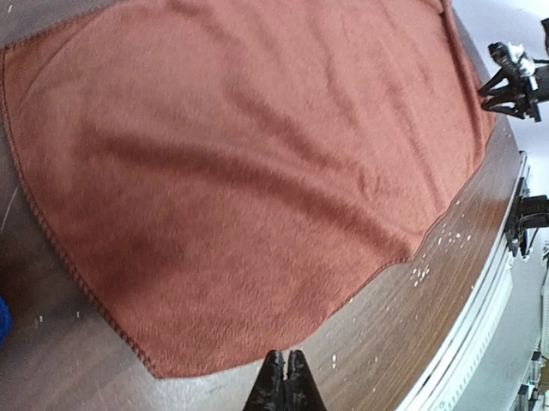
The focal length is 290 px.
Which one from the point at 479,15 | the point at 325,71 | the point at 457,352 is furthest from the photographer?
the point at 479,15

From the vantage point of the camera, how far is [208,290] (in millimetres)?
168

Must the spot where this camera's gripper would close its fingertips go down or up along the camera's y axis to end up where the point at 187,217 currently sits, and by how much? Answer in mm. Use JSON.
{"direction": "up", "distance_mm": 51}

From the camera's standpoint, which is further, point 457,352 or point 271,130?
point 457,352

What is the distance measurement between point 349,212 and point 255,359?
0.429 feet

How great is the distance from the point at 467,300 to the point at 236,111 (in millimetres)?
356

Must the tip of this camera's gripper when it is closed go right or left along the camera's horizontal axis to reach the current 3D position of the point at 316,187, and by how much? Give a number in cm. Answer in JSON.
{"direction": "right", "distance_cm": 2.4}

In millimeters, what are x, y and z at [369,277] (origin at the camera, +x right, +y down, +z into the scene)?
(73, 53, 230)

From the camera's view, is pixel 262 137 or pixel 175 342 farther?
pixel 262 137

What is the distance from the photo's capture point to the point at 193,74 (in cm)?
17.3

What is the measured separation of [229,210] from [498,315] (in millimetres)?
472

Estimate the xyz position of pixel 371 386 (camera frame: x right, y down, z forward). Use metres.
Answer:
(0.082, 0.159, 0.225)

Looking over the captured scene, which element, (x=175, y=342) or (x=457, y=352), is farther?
(x=457, y=352)

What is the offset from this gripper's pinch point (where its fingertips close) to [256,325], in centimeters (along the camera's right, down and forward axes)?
(-1.8, 2.1, 8.7)

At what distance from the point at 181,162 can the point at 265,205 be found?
61mm

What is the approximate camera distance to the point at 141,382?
0.463 feet

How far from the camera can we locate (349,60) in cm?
24.4

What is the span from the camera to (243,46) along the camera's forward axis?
0.192 metres

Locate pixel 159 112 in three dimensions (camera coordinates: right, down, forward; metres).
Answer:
(-0.076, -0.063, 0.161)

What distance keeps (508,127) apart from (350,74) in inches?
19.35

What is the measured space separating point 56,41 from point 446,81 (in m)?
0.448

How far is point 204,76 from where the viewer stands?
17.7cm

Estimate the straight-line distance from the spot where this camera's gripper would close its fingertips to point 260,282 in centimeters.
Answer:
9.3

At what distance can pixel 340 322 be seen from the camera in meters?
0.212

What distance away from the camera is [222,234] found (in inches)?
6.90

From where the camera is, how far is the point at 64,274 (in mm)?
128

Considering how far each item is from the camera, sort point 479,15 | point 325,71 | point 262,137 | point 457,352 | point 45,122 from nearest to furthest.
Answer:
1. point 45,122
2. point 262,137
3. point 325,71
4. point 457,352
5. point 479,15
